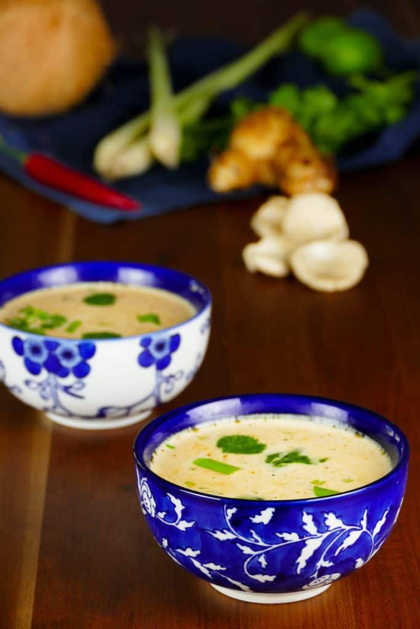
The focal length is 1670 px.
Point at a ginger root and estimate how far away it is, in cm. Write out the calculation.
Position in the image: (272, 156)
Edge pixels: (217, 155), (332, 163)
Apparent size = sqrt((332 - 217)^2 + (163 - 155)^2) = 115 px
Actual size ≈ 8.4 cm
Distance = focal length * actual size / apparent size = 1670 * 8.4 / 115 = 122.0 cm
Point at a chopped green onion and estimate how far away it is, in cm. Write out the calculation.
Position in the image: (215, 465)
Edge pixels: (192, 461), (239, 469)
Apparent size = sqrt((239 - 192)^2 + (469 - 461)^2) = 48 px
Actual size ≈ 2.1 cm
Distance = focal length * actual size / apparent size = 1670 * 2.1 / 48 = 73.1 cm
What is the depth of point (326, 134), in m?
1.309
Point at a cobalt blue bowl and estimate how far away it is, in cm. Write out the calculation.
Position in the image: (272, 526)
Edge pixels: (141, 509), (398, 509)
Apparent size = 398 - 141 = 257 px
Actual size ≈ 10.7 cm
Distance = focal length * actual size / apparent size = 1670 * 10.7 / 257 = 69.5 cm
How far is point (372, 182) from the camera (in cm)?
127.8
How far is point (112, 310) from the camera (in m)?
0.894
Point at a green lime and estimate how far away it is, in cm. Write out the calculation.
Position in the image: (351, 53)
Edge pixels: (321, 54), (382, 51)
Apparent size = sqrt((382 - 321)^2 + (54 - 51)^2) = 61 px
Actual size ≈ 5.1 cm
Distance = focal length * actual size / apparent size = 1670 * 5.1 / 61 = 139.6 cm
